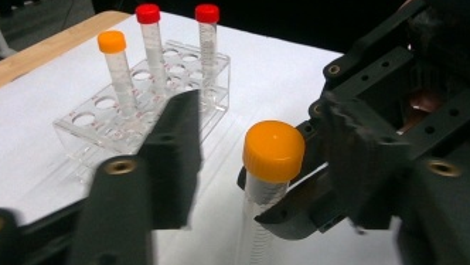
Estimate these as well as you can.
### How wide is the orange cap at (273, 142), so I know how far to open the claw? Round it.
0.02 m.

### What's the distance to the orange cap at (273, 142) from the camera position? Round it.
0.11 m.

